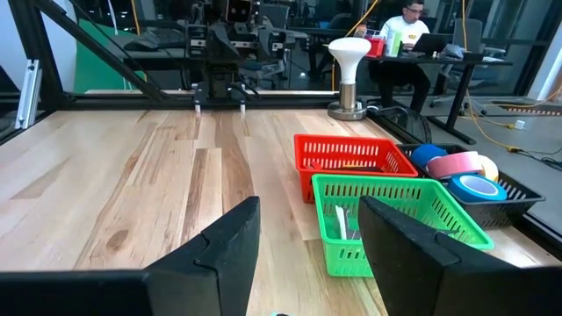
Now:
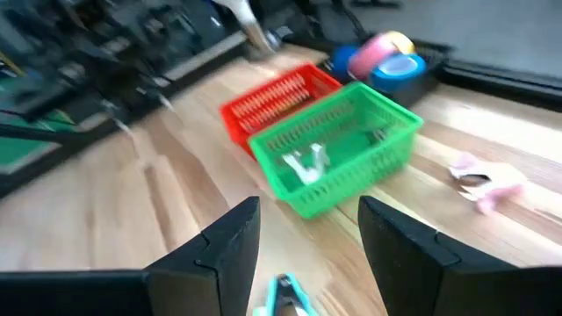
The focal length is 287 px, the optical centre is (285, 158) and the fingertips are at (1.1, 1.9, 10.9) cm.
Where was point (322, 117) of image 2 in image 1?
[386, 191]
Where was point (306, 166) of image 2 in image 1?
[350, 227]
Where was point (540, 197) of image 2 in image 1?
out of view
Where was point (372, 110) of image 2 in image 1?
[436, 210]
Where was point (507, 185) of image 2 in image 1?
out of view
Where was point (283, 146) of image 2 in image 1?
[338, 196]
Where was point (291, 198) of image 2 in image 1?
[330, 244]
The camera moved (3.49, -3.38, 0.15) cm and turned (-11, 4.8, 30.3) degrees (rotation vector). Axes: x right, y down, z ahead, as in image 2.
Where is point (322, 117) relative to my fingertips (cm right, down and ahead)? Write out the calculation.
Match in image 1: (386, 191)
Lens distortion: small
Corrected for the turn = (386, 191) rotated by (11, -4.8, -30.3) degrees = (350, 89)
Disparity in x = 350 - 322 = 28 px
Pixels from centre = 350 - 285 = 65 px
Depth = (focal length × move right - pixels from centre × move ahead) / disparity = (287 × 3.49 - 65 × 0.15) / 28 = (1001.63 - 9.75) / 28 = 991.88 / 28 = 35.4 cm
Right of the camera = (x - centre x) × depth / focal length = (322 - 285) × 35.4 / 287 = 4.6 cm
Down from the camera = (y - centre y) × depth / focal length = (117 - 158) × 35.4 / 287 = -5.1 cm
Offset = (right, down, depth) - fingertips = (4.6, -5.1, 35.4) - (1.1, 1.9, 10.9) = (3.5, -7.0, 24.5) cm
Would the fingertips close on that exact spot? no
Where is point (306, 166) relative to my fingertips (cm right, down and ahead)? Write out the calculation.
Match in image 1: (350, 227)
Lens distortion: small
Corrected for the turn = (350, 227) rotated by (11, -4.8, -30.3) degrees = (336, 138)
Disparity in x = 336 - 306 = 30 px
Pixels from centre = 336 - 285 = 51 px
Depth = (focal length × move right - pixels from centre × move ahead) / disparity = (287 × 3.49 - 51 × 0.15) / 30 = (1001.63 - 7.65) / 30 = 993.98 / 30 = 33.1 cm
Right of the camera = (x - centre x) × depth / focal length = (306 - 285) × 33.1 / 287 = 2.4 cm
Down from the camera = (y - centre y) × depth / focal length = (166 - 158) × 33.1 / 287 = 0.9 cm
Offset = (right, down, depth) - fingertips = (2.4, 0.9, 33.1) - (1.1, 1.9, 10.9) = (1.3, -1.0, 22.2) cm
Would the fingertips close on that exact spot? no
